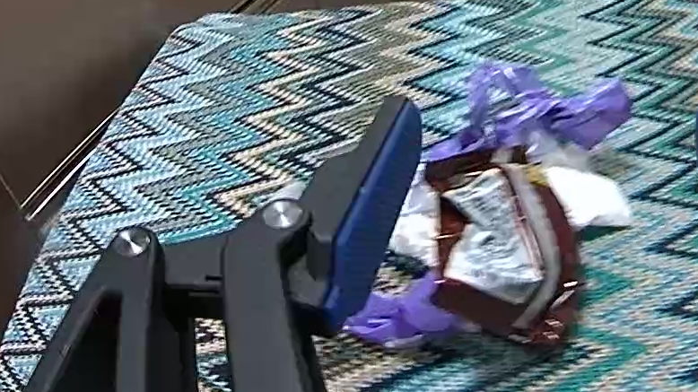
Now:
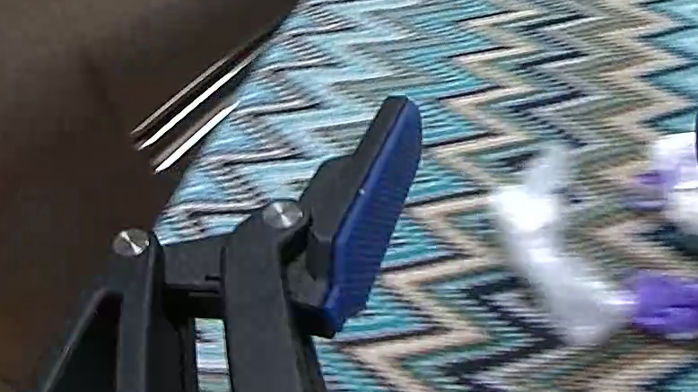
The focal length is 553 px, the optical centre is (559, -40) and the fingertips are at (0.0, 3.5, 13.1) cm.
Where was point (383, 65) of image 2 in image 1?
[188, 130]
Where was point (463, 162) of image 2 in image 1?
[239, 204]
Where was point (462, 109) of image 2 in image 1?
[244, 160]
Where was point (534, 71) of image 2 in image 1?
[306, 122]
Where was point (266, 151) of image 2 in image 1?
[103, 207]
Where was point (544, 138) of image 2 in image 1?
[304, 180]
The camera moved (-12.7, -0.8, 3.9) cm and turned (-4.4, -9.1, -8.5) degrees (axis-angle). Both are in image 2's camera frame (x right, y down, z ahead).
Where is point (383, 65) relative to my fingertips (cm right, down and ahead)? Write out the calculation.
In image 1: (188, 130)
Lens distortion: too large to triangulate
Depth ≈ 36.4 cm
Right of the camera ≈ -12.2 cm
Down from the camera ≈ 7.3 cm
Offset = (right, down, depth) - fingertips = (-12.2, 7.3, 36.4) - (0.0, 3.5, 13.1) = (-12.2, 3.8, 23.3) cm
Between the fingers? no
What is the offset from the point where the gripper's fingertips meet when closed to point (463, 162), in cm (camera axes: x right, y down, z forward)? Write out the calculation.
In image 1: (239, 204)
Lens distortion: too large to triangulate
Depth ≈ 29.7 cm
Right of the camera ≈ -5.5 cm
Down from the camera ≈ 11.6 cm
Offset = (right, down, depth) - fingertips = (-5.5, 11.6, 29.7) - (0.0, 3.5, 13.1) = (-5.5, 8.1, 16.6) cm
Between the fingers? no
